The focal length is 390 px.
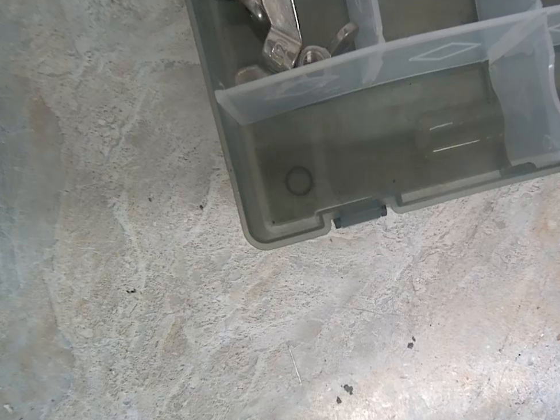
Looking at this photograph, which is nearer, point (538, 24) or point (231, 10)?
point (538, 24)

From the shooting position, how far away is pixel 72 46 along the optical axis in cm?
23.4

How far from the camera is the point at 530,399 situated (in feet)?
0.694

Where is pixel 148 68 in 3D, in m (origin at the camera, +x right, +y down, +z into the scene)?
(-0.064, -0.067, 0.232)

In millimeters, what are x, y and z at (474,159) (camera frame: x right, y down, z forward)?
(117, -29, 216)

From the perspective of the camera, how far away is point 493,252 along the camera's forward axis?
0.215 m

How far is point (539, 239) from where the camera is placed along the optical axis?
21.3cm

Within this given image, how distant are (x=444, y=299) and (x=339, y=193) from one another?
3.49 inches

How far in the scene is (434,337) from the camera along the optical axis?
217mm

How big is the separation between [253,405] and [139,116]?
161 mm

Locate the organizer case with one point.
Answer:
[289,227]

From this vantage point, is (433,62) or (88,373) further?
(88,373)

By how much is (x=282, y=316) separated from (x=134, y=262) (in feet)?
0.276

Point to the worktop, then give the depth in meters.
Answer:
[73,312], 0.233 meters

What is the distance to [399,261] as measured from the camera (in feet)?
0.720

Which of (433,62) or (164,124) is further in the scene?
(164,124)

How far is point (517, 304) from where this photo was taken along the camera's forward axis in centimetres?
21.3

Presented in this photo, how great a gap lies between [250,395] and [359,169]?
138mm

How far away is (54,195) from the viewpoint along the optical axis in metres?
0.235
